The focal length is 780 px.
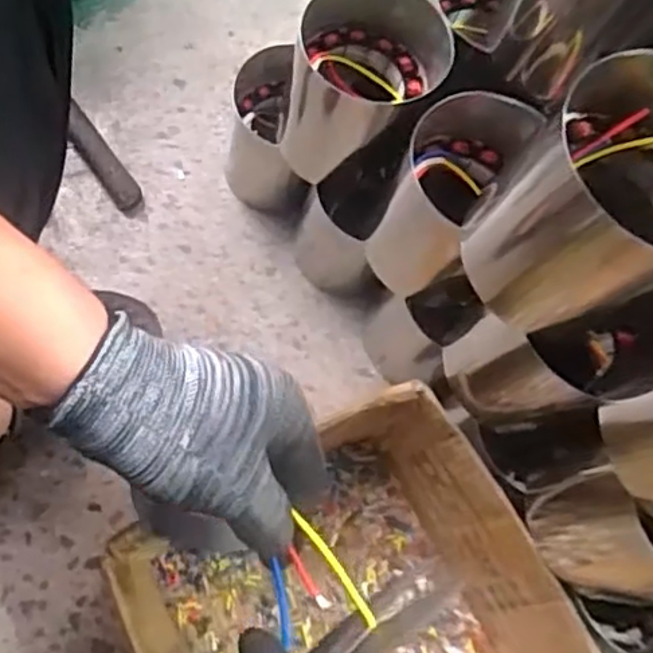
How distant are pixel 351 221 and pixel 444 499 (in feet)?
0.877

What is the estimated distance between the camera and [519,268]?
541mm

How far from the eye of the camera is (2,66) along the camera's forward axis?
38.9cm

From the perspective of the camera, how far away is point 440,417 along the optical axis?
0.710m

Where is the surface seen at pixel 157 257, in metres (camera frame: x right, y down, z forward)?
(-0.185, -0.077, 0.839)

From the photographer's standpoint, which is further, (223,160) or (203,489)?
(223,160)

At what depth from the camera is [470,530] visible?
2.466ft

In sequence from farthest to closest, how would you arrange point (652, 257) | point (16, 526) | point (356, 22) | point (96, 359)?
point (16, 526)
point (356, 22)
point (652, 257)
point (96, 359)

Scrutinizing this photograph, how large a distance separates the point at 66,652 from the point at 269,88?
0.563m

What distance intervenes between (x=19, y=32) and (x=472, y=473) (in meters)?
0.511

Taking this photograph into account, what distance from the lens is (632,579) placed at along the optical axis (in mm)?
622

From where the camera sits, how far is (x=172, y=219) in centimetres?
85.1

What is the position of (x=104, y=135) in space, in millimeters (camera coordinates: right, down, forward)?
(-255, -218, 849)

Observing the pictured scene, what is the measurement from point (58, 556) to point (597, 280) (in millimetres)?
537

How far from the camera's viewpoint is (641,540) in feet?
1.931

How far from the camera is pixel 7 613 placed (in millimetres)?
735

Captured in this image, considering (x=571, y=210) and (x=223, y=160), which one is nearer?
(x=571, y=210)

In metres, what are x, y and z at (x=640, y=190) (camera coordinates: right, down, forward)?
(0.190, -0.088, 0.502)

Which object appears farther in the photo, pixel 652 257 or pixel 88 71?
pixel 88 71

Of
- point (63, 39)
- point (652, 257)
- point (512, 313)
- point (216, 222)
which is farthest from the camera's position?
point (216, 222)

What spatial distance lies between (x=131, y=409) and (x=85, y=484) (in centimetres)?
47.8

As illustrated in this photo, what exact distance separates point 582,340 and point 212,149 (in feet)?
1.598

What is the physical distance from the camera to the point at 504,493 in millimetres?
707
